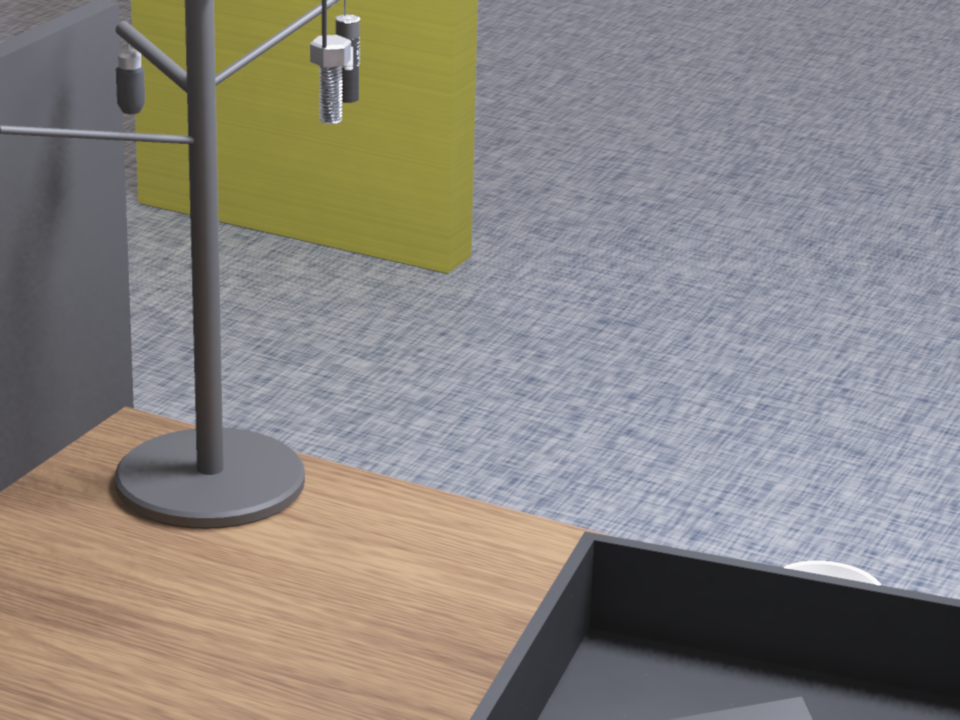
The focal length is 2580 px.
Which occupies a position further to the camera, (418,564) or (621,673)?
(418,564)

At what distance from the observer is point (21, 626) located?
5.996ft

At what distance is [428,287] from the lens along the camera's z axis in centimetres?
402.1

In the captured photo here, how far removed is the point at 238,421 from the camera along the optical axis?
3.590 metres

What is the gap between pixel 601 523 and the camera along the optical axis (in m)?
3.352

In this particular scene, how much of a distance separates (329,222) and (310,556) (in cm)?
223.9

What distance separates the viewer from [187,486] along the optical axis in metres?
1.992

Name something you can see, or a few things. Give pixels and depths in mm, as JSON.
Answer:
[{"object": "battery", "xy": [351, 69], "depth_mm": 1964}, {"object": "plug", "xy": [130, 82], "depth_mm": 1935}]

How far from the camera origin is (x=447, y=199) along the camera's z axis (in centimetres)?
401.2

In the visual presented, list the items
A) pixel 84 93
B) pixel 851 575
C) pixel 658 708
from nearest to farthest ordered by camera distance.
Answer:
pixel 658 708 → pixel 851 575 → pixel 84 93

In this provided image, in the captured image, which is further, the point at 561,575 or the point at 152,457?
the point at 152,457

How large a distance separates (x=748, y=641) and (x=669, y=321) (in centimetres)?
214.5

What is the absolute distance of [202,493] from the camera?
198.2 cm

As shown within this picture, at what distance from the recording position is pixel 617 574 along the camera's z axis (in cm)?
181.3

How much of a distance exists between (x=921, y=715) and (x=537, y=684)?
0.865ft

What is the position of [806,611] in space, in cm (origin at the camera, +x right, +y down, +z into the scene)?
(22.5, 17.3, 177.7)

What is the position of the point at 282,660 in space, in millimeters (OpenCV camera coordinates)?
(-137, 209, 1796)

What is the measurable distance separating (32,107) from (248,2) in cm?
214.4
